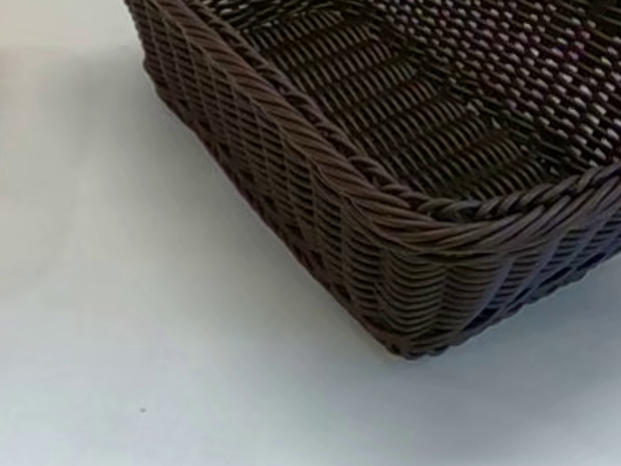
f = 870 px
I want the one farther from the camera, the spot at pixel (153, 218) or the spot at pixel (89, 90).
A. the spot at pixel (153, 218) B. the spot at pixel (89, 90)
B.
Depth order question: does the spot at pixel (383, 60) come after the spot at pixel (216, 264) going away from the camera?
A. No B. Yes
B.
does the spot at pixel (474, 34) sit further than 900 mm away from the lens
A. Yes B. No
B.
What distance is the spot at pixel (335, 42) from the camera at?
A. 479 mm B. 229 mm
A.
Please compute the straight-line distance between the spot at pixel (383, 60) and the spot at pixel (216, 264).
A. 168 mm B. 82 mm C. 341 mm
A.
